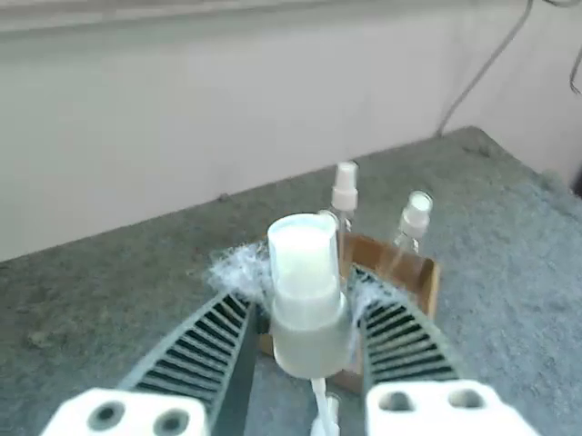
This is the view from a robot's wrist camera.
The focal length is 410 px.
For this image, determine the depth of the point at (x=383, y=171). Answer: 63.5 cm.
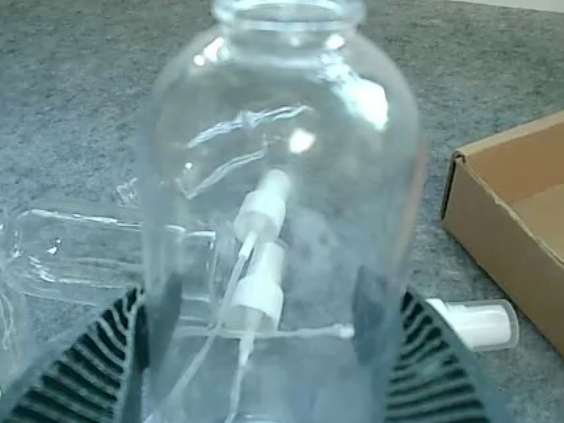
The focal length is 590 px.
For this image, determine the depth of the point at (x=476, y=58). Answer: 37.6 cm.
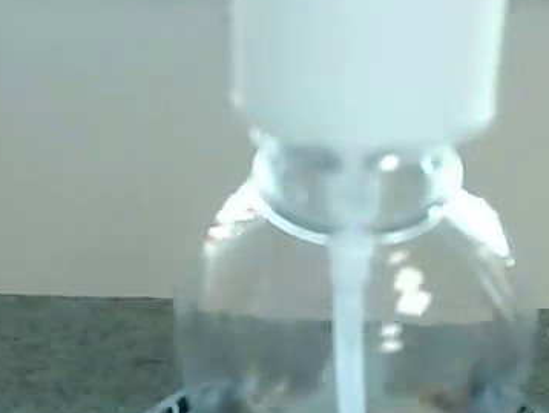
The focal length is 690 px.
For this image, determine the depth of the point at (x=128, y=338). Answer: 44.5 cm.
